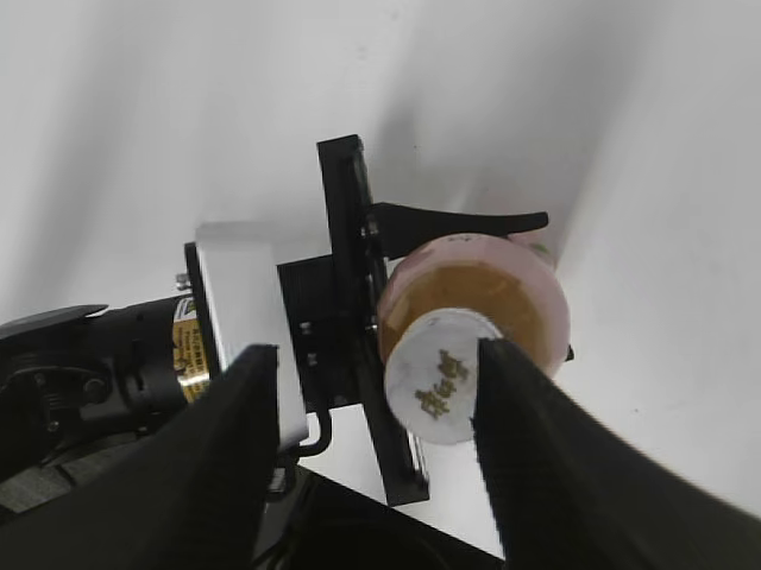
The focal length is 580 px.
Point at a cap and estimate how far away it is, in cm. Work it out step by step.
Position in the image: (434, 378)
Endpoints: (419, 437), (456, 307)
Span in the image = √((456 − 419)² + (437 − 307)²) = 135 px
Physical span ≈ 3.2 cm
Depth = focal length × physical span / span in the image = 580 × 3.2 / 135 = 13.7 cm
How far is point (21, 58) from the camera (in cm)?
42.8
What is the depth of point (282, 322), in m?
0.163
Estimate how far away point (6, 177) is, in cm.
44.0
